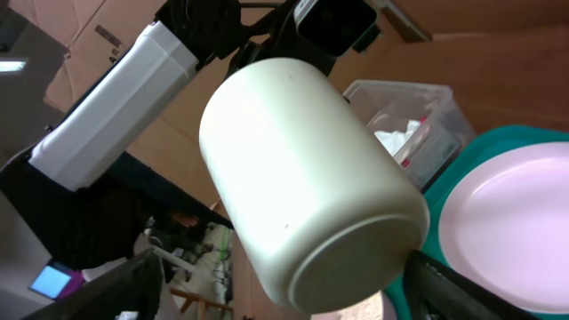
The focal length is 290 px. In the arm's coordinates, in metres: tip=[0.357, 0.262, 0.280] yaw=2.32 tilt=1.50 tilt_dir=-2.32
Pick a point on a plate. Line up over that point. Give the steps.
Plate: pixel (504, 216)
Where the gripper would land: (281, 264)
Gap right in the image ≈ 0.075 m
Gap up in the image ≈ 0.186 m
Image right, in the arm's axes = (cos(yaw), sin(yaw)) = (cos(2.32), sin(2.32)) = (-0.681, 0.732)
Image up, in the arm's axes = (-sin(yaw), cos(yaw)) = (-0.732, -0.681)
Move = gap right × image right + gap up × image up = 0.075 × (-0.681, 0.732) + 0.186 × (-0.732, -0.681) = (-0.187, -0.072) m
New position = tip + move = (0.357, 0.262) + (-0.187, -0.072) = (0.170, 0.190) m
Distance to move = √((-0.187)² + (-0.072)²) = 0.200 m
Lined up before moving (within 0.02 m)? 0.200 ≥ 0.02, so no
